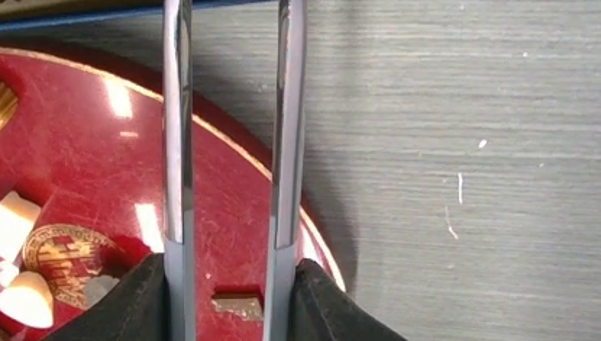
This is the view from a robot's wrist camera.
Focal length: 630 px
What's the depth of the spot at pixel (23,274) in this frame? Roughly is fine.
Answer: 344 millimeters
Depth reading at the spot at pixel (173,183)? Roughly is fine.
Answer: 122 millimeters
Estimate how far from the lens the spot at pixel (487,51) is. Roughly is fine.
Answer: 244 millimeters
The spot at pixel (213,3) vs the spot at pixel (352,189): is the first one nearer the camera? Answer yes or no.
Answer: yes
